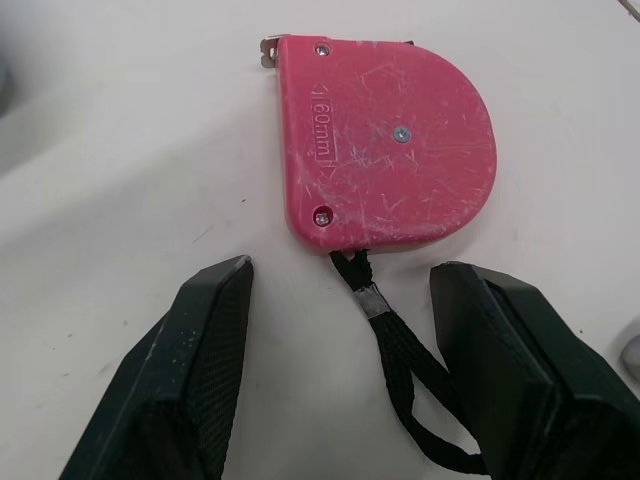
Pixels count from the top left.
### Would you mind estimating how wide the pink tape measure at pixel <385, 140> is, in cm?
around 5.5 cm

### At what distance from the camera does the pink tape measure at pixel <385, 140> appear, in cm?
around 9.6 cm

